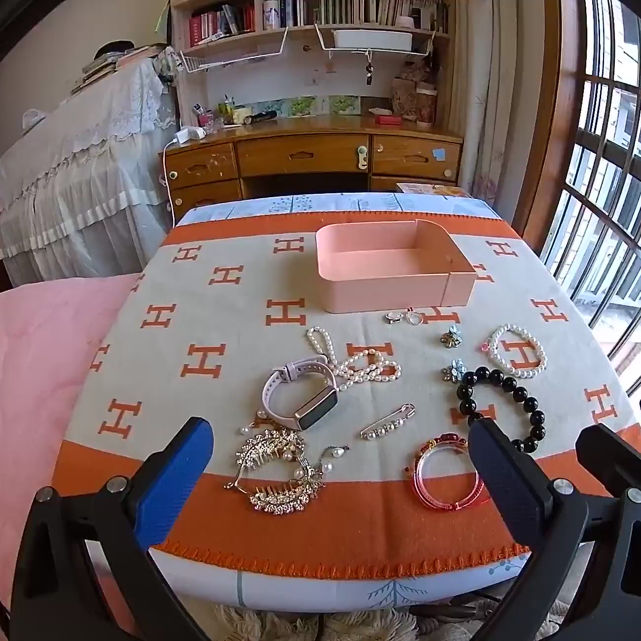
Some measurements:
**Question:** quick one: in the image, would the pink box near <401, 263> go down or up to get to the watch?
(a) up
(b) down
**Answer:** b

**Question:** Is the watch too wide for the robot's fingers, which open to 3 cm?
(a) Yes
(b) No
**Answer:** a

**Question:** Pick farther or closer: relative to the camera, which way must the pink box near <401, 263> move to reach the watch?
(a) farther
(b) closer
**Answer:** b

